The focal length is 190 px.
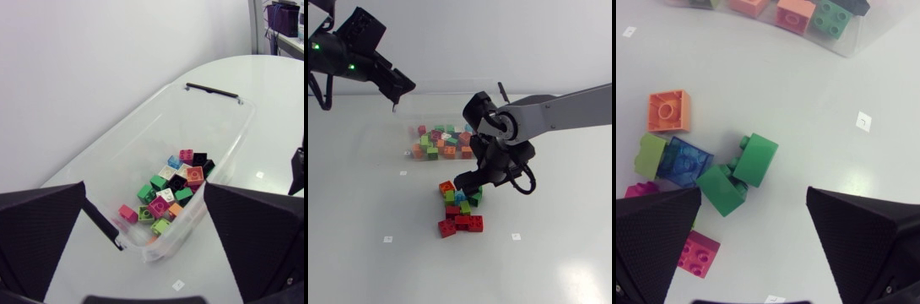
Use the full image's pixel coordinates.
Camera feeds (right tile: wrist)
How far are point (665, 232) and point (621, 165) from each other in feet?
0.427

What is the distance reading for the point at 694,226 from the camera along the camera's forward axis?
14.8cm

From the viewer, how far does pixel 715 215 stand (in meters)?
0.150

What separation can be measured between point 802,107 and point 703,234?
13.9 centimetres

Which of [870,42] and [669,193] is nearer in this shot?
[669,193]

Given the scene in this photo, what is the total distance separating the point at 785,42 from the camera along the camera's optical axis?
0.162 meters

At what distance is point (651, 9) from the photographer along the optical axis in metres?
0.155

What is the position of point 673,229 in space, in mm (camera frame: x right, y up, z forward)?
(-40, -34, 72)

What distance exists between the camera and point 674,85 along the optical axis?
0.153 meters

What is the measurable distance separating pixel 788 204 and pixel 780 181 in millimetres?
21

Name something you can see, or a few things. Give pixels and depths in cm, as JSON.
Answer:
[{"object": "orange brick", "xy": [669, 110], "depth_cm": 13.5}]

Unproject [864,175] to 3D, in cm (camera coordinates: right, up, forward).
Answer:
(8.9, -2.2, 16.1)

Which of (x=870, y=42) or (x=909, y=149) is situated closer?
(x=870, y=42)

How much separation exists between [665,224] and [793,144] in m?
0.117

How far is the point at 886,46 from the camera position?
0.172 m

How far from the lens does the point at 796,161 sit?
15.7 cm

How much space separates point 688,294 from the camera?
0.143m
